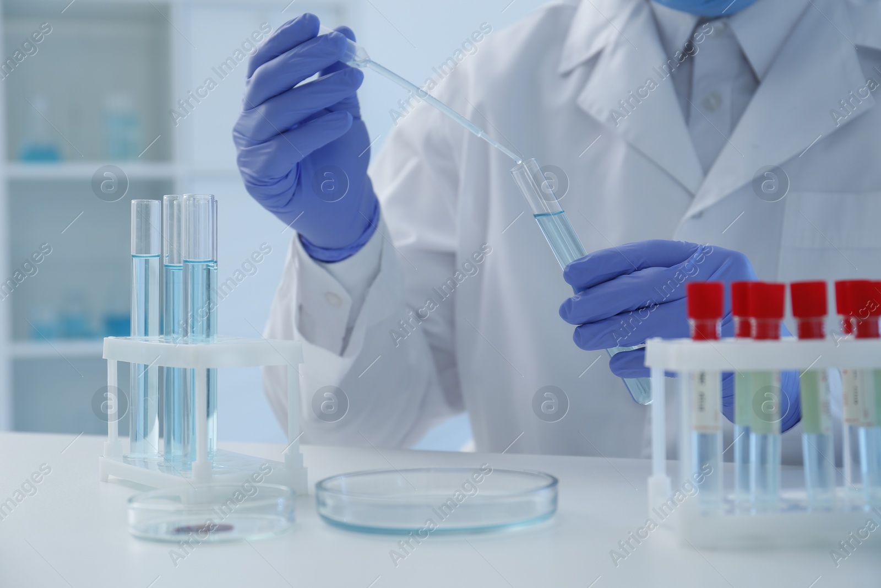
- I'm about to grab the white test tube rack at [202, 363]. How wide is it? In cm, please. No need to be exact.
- Probably around 9 cm.
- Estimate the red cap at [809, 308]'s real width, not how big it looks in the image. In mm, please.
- I'd say 14 mm.
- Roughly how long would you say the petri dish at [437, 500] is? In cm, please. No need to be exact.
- 10 cm or so.
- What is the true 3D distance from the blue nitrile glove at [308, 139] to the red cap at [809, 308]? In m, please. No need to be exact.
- The distance is about 0.34 m.
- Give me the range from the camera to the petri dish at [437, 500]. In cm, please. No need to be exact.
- Approximately 52 cm.
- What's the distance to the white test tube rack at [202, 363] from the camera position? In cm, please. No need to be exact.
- I'd estimate 54 cm.
